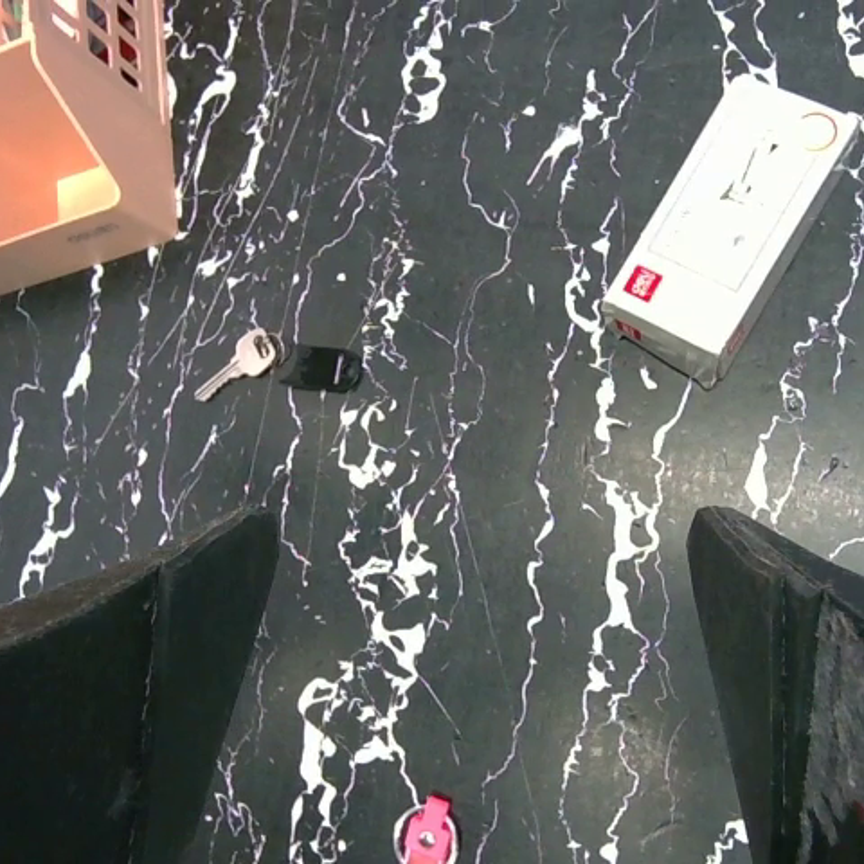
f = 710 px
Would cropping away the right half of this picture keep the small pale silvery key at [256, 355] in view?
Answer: Yes.
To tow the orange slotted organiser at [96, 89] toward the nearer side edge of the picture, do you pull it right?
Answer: No.
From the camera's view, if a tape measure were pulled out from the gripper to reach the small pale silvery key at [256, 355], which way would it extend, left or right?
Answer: Left.
